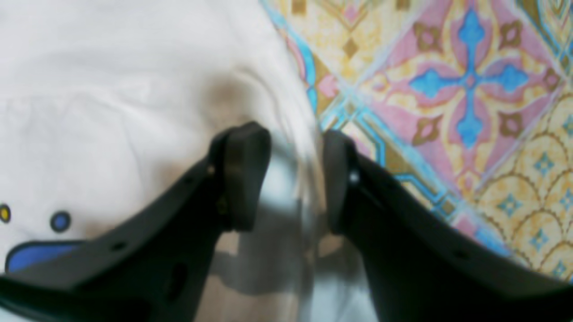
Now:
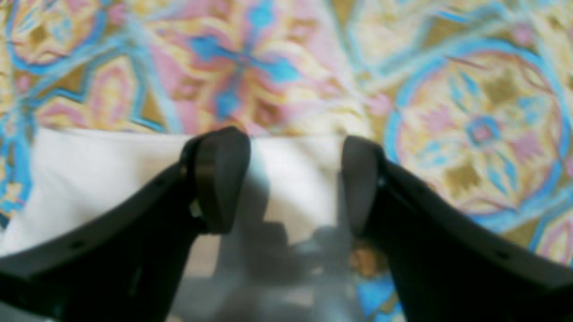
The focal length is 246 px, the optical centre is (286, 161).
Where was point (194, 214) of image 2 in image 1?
on the gripper
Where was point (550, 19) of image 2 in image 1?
out of view
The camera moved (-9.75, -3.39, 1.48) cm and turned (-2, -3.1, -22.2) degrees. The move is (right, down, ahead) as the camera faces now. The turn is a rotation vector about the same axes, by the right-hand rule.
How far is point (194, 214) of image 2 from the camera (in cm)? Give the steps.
In image 1: it moves with the camera, so can't triangulate
Depth by eye ≈ 8.5 cm
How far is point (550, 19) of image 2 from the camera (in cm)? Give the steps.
In image 1: out of view, so can't triangulate
Depth by eye ≈ 11.0 cm
